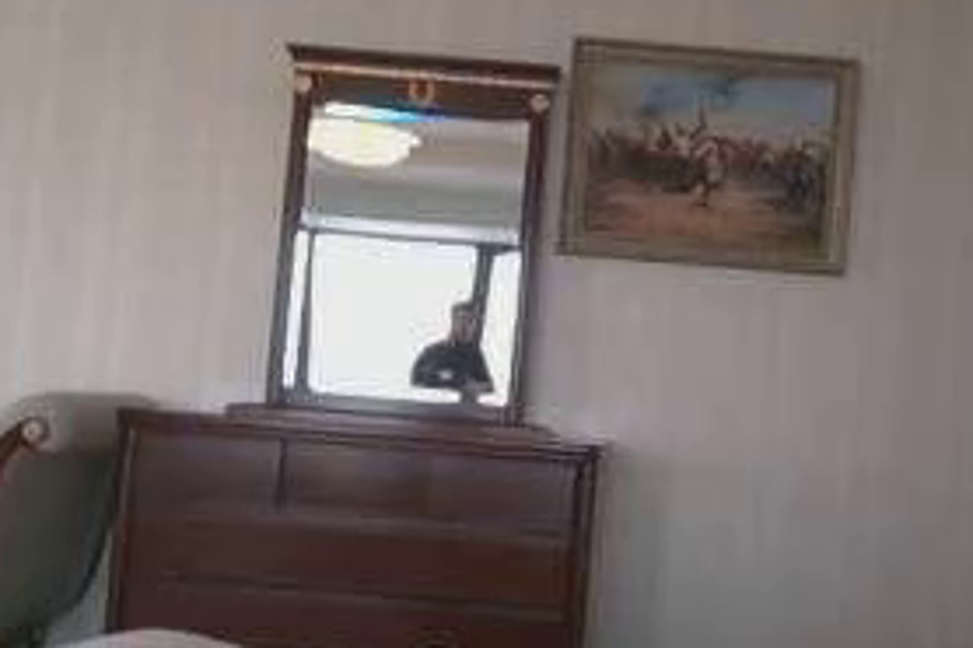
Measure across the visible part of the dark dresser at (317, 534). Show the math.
Physical size ≈ 111.4 cm
Endpoints: (119, 518), (590, 556)
Size in the image = sqrt((590 - 119)^2 + (556 - 518)^2) = 473 px
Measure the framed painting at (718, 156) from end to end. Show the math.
Physical size ≈ 76.7 cm
Endpoints: (567, 145), (850, 167)
Size in the image = sqrt((850 - 567)^2 + (167 - 145)^2) = 284 px
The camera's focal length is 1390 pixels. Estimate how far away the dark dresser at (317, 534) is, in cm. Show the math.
Distance from the camera = focal length * physical size / size in the image = 1390 * 111.4 / 473 = 327.4 cm
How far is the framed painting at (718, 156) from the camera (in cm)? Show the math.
Distance from the camera = focal length * physical size / size in the image = 1390 * 76.7 / 284 = 375.4 cm
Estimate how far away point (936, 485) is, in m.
3.738
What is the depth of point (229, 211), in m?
3.697
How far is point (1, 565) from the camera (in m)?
3.086
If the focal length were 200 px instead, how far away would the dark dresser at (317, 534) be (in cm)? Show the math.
Distance from the camera = focal length * physical size / size in the image = 200 * 111.4 / 473 = 47.1 cm
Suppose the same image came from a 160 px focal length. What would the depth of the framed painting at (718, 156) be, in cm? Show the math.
Distance from the camera = focal length * physical size / size in the image = 160 * 76.7 / 284 = 43.2 cm
